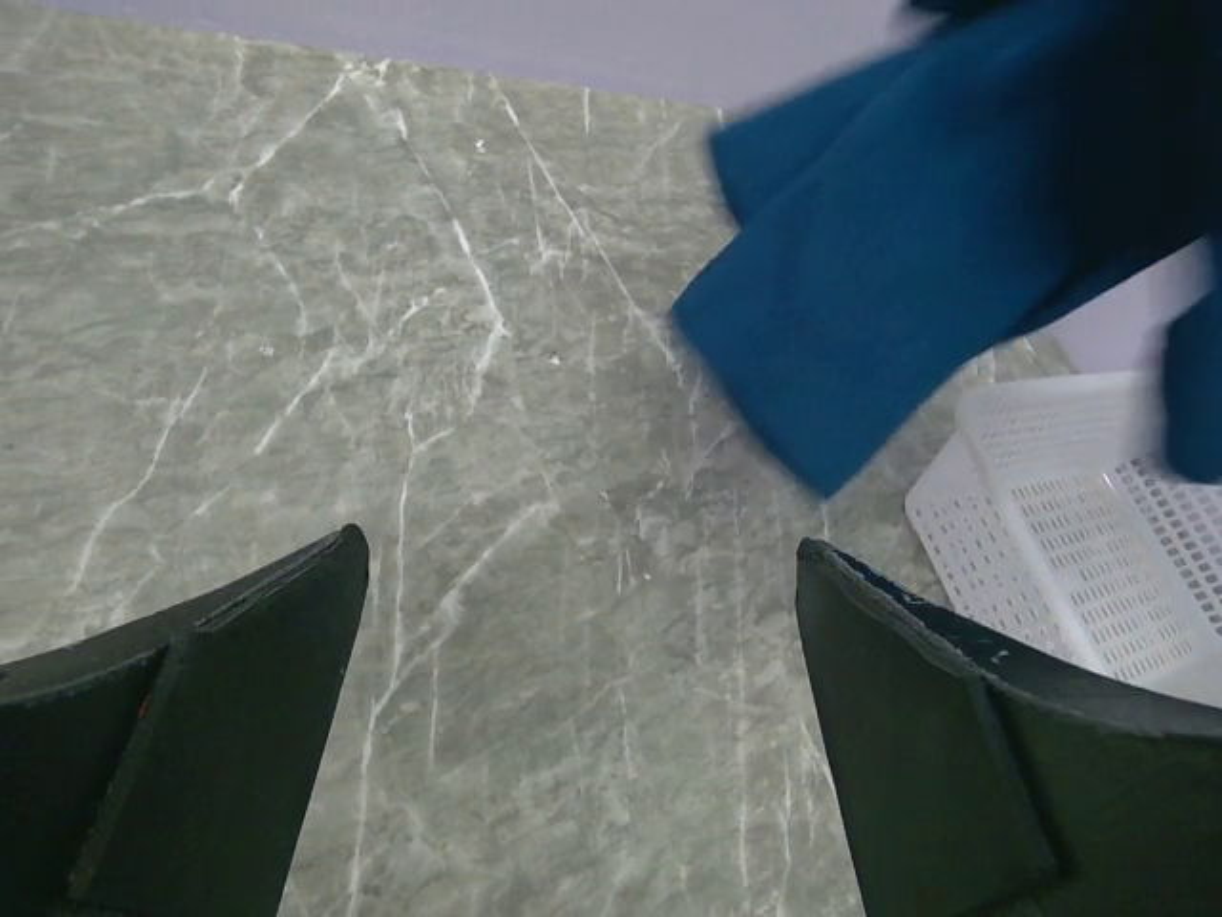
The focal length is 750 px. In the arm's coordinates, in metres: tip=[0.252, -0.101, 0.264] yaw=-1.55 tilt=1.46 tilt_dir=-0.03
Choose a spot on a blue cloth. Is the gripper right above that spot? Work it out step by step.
Blue cloth: pixel (930, 205)
Going straight down, the gripper lands at: (383, 768)
Error right in the image ≈ 0.115 m
Error up in the image ≈ 0.144 m
Image right, in the arm's axes = (cos(yaw), sin(yaw)) = (cos(-1.55), sin(-1.55)) = (0.021, -1.000)
Image up, in the arm's axes = (-sin(yaw), cos(yaw)) = (1.000, 0.021)
Move = error right × image right + error up × image up = 0.115 × (0.021, -1.000) + 0.144 × (1.000, 0.021) = (0.146, -0.112) m
Target = tip + move = (0.252, -0.101) + (0.146, -0.112) = (0.398, -0.213) m
Distance to move = √(0.146² + (-0.112)²) = 0.184 m
Lined up (within 0.02 m)? 0.184 ≥ 0.02, so no
